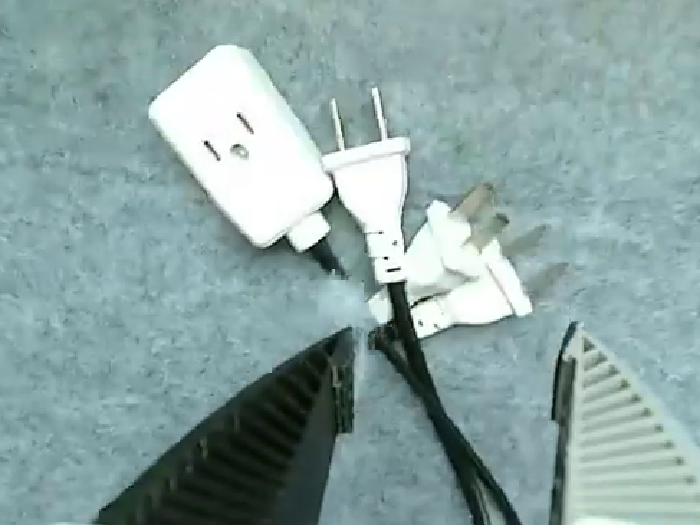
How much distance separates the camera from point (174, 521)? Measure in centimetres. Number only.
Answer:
8.2
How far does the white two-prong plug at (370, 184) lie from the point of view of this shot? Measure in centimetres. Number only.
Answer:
17.9
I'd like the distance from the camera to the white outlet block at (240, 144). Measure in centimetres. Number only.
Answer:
17.7
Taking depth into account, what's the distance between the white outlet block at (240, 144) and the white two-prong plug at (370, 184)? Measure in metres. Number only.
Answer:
0.036
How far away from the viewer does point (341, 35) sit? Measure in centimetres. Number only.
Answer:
18.0
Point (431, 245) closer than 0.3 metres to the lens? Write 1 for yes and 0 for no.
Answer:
1
